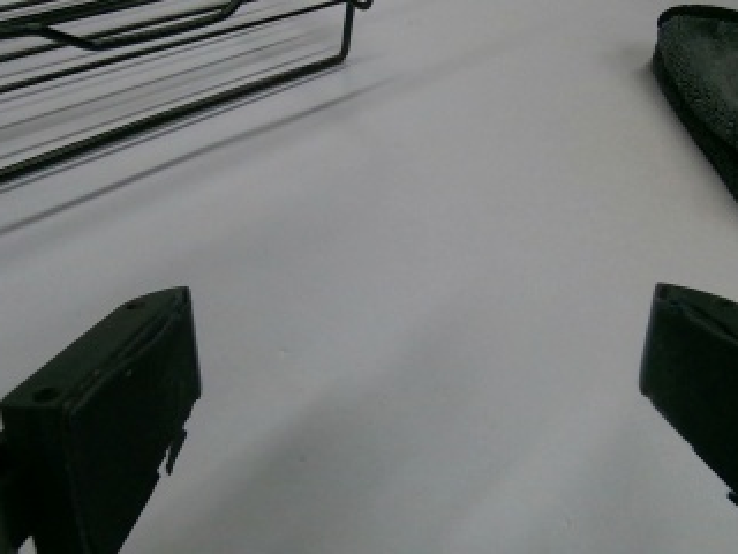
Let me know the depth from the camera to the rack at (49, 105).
About 21.5 cm.
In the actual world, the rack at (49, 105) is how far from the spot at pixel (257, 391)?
Roughly 16.7 cm in a straight line.
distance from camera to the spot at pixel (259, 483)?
It's roughly 13.1 cm from the lens.
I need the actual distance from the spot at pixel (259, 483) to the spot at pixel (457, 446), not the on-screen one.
~5.5 cm
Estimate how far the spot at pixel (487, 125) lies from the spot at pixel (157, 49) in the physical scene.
Somewhere around 16.7 cm.
